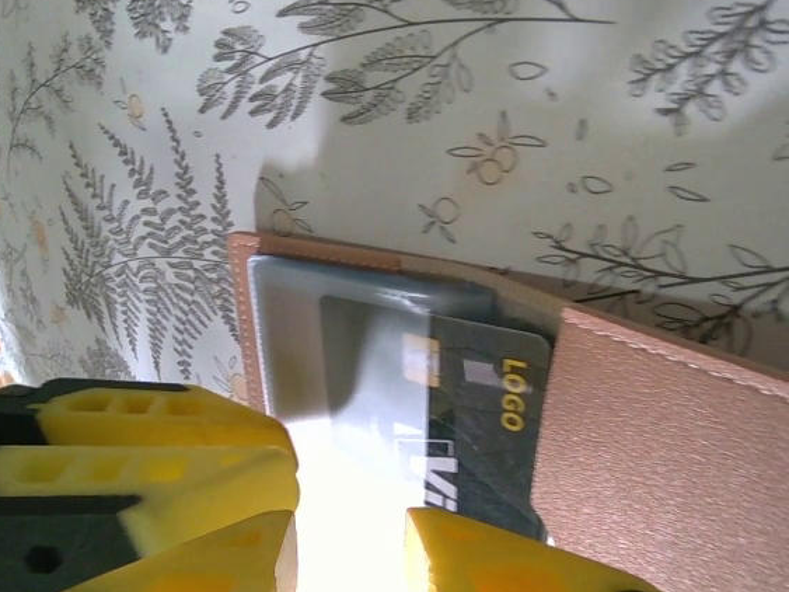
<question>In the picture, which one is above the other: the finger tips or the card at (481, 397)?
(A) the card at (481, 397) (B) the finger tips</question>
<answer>A</answer>
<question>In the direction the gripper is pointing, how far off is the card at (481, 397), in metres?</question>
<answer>0.027m.</answer>
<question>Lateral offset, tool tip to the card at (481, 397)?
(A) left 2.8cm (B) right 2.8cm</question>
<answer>B</answer>
